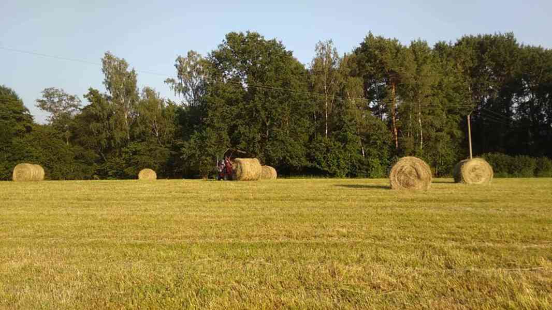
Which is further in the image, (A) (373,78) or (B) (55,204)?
(A) (373,78)

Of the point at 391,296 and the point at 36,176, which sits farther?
the point at 36,176

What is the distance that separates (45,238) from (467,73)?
57143 mm

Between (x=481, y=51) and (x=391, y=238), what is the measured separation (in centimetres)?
5708

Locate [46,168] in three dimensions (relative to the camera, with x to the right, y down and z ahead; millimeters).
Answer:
(-23447, 1351, 46688)

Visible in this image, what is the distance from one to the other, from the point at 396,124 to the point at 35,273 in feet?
141

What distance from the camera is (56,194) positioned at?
1833cm

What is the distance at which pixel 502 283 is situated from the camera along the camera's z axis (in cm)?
477

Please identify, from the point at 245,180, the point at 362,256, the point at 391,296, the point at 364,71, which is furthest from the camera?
the point at 364,71

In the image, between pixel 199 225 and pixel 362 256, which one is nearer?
pixel 362 256

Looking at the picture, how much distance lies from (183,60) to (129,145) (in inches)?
488

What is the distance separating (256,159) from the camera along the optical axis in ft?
99.3

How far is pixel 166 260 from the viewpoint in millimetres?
6309

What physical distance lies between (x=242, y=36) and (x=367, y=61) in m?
14.1

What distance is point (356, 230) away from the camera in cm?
868

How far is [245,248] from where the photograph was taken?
7.07m

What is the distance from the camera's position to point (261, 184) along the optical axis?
2377 cm

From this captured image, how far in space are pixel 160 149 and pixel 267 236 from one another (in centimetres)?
4306

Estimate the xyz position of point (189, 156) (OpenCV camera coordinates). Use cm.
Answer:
(-861, 18, 4531)

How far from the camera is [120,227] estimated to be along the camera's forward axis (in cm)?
941

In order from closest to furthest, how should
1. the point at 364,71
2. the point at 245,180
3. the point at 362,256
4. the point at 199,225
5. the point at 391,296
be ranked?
the point at 391,296 → the point at 362,256 → the point at 199,225 → the point at 245,180 → the point at 364,71

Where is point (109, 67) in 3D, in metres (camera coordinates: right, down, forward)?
(-19.28, -10.14, 52.69)

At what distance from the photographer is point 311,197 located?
15.7 meters
